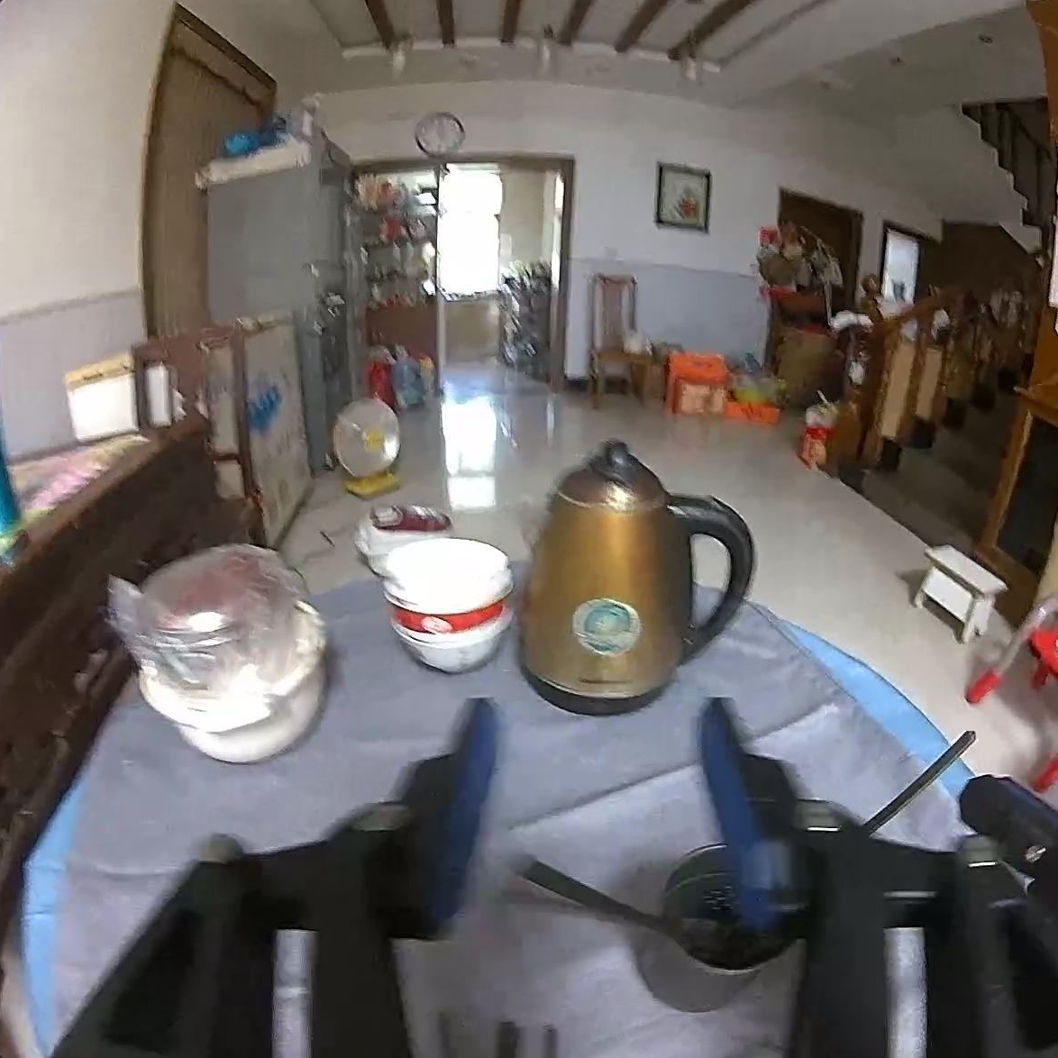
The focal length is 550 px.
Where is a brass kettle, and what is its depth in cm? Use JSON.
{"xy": [618, 584], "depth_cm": 45.2}
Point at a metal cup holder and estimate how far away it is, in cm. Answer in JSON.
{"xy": [708, 944], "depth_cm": 23.4}
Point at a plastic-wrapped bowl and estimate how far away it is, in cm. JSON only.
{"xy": [226, 665], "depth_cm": 35.4}
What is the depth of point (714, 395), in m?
4.015
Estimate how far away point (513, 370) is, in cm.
463.6
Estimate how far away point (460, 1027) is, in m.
0.245
